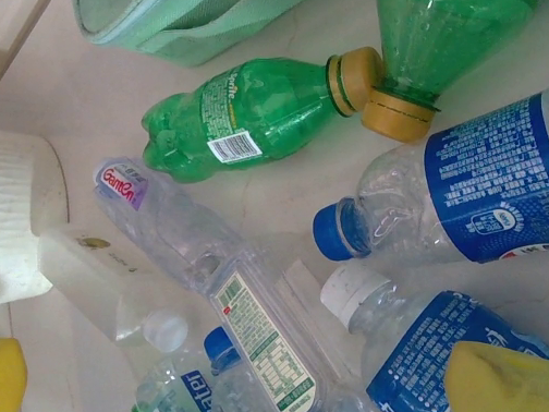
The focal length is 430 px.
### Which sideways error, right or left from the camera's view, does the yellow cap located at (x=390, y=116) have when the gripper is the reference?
Right.

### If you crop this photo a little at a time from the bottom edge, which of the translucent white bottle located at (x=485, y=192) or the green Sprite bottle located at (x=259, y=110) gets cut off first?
The translucent white bottle.

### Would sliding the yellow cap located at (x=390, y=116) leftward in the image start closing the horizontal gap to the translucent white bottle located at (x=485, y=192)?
No.

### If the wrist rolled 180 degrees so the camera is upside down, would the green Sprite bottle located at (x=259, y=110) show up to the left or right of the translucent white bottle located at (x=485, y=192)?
Right.

